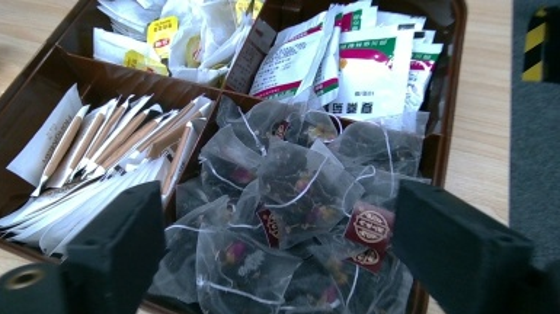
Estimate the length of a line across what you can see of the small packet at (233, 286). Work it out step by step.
Actual size ≈ 4.2 cm
Edges: (197, 270), (279, 306)
Apparent size = √((279 - 197)² + (306 - 270)²) = 90 px
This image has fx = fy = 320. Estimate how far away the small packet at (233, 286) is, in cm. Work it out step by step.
Distance = focal length · actual size / apparent size = 320 · 4.2 / 90 = 14.9 cm
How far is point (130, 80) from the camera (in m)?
0.216
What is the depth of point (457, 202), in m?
0.079
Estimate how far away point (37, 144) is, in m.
0.200
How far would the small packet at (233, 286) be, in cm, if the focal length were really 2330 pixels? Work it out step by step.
Distance = focal length · actual size / apparent size = 2330 · 4.2 / 90 = 108.7 cm
